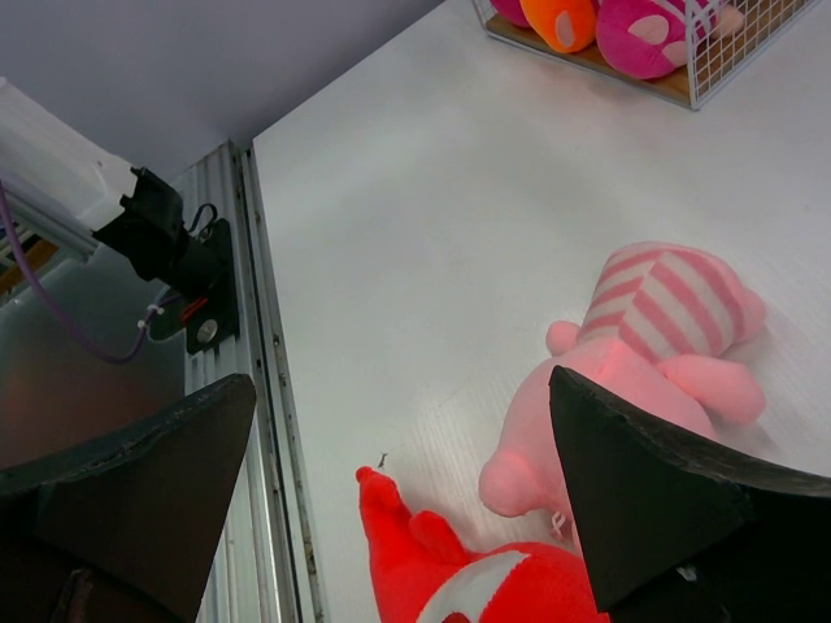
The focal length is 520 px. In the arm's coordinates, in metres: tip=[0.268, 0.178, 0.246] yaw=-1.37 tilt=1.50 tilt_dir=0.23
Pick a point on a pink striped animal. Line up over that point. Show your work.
Pink striped animal: at (670, 305)
Where the gripper would land: (546, 520)
Error right in the image: about 0.093 m
Error up in the image: about 0.097 m
Image right, in the arm's axes = (cos(yaw), sin(yaw)) = (cos(-1.37), sin(-1.37)) = (0.199, -0.980)
Image up, in the arm's axes = (-sin(yaw), cos(yaw)) = (0.980, 0.199)
Move = error right * image right + error up * image up = 0.093 * (0.199, -0.980) + 0.097 * (0.980, 0.199) = (0.114, -0.072) m
Target = tip + move = (0.268, 0.178) + (0.114, -0.072) = (0.382, 0.106) m
Length of the move = sqrt(0.114^2 + (-0.072)^2) = 0.135 m
Lined up before the move (within 0.02 m)? 0.135 >= 0.02, so no
